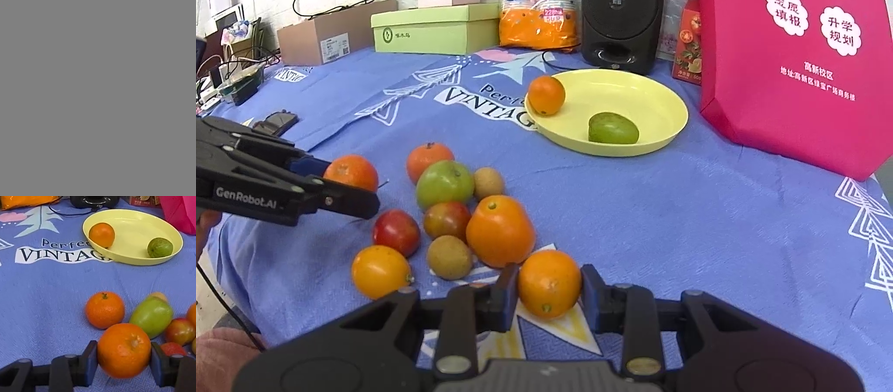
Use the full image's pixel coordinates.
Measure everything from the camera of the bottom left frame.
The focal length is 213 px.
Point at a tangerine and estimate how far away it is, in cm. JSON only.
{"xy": [105, 310], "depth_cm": 20.6}
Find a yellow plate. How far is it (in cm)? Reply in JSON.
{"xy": [133, 262], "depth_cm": 31.4}
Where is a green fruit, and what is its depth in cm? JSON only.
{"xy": [160, 247], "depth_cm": 32.0}
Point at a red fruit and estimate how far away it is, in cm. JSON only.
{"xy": [180, 331], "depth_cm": 19.5}
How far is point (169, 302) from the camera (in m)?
0.26
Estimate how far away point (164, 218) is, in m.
0.47
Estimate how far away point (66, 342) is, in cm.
19.6
